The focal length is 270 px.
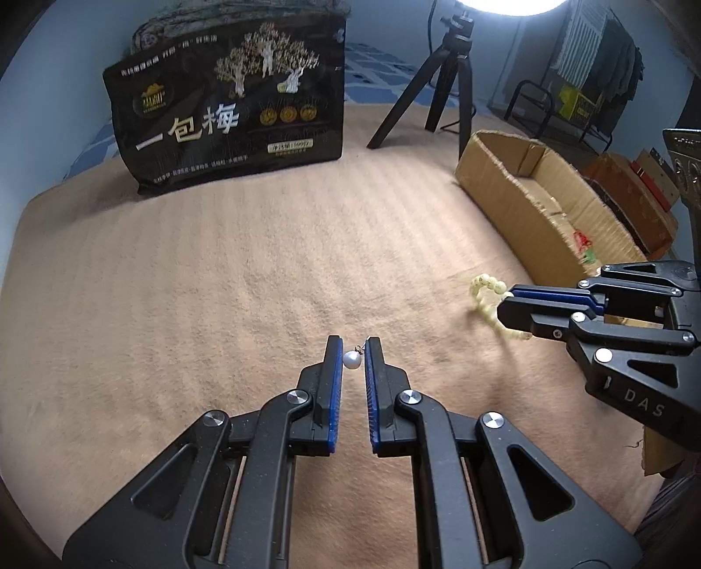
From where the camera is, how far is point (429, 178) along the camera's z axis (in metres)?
0.281

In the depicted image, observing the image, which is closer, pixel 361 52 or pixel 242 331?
pixel 242 331

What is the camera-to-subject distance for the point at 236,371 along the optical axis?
14.8 centimetres

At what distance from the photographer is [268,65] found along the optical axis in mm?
186

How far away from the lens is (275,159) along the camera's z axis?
0.828 ft

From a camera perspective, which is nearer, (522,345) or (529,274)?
(522,345)

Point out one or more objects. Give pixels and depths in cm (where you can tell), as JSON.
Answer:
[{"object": "black snack bag", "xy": [228, 114], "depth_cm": 20.7}, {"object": "bracelet", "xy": [484, 289]}, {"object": "box", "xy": [517, 206], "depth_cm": 20.1}, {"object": "black tripod", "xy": [443, 75], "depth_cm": 25.2}, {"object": "pearl earring", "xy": [352, 359]}, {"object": "clothes rack", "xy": [583, 75]}]

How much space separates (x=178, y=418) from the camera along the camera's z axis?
0.405 feet

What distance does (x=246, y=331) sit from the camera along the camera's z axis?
0.163 meters

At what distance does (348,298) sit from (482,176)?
185mm

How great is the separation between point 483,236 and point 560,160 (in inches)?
8.06

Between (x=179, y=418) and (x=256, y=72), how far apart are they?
0.932ft

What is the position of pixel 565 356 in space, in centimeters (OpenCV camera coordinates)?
(18.6, 7.0, 17.1)

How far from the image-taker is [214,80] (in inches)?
6.99

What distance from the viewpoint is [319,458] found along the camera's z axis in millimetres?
125

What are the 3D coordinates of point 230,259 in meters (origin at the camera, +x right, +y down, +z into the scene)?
(-0.092, -0.012, 0.192)

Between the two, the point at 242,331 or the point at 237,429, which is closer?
the point at 237,429
